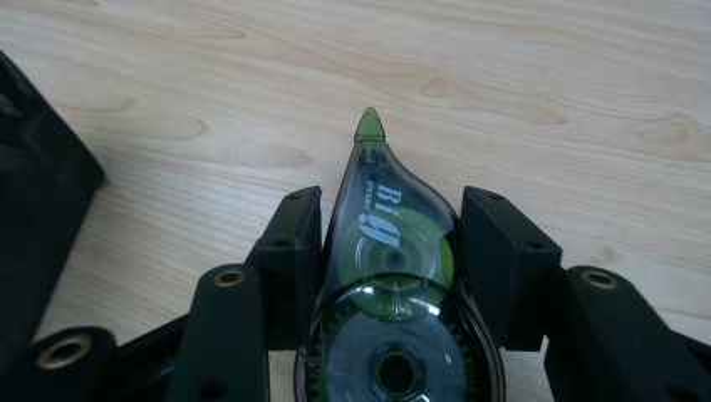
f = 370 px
how much deeper in the frame is the wooden table @ (x=518, y=76) than the surface at (x=438, y=173)
A rough figure will do. -> ~3 centimetres
How far off is the surface at (x=364, y=82) from whoever took this picture? A rough figure will do. -> ~17 centimetres
Work out how far the wooden table @ (x=518, y=76) is from the surface at (x=438, y=173). A rough figure will do. -> ~7 centimetres
Identify the one closer to the camera: the surface at (x=223, y=129) or the surface at (x=89, y=51). -> the surface at (x=223, y=129)
How far into the scene is the surface at (x=307, y=66), counting from the camera? A rough figure will do. -> ~18 centimetres
